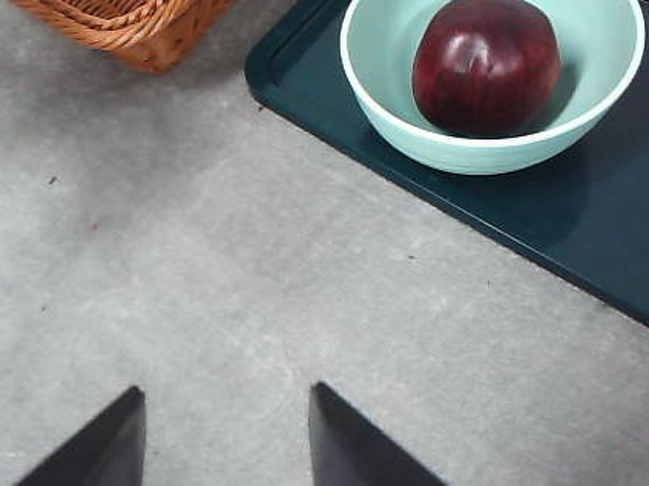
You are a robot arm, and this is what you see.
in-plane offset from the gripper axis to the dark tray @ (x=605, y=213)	Right: 0.166 m; down: 0.026 m.
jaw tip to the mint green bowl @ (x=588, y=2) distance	0.279 m.
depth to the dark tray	0.304 m.
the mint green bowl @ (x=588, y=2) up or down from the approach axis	Up.
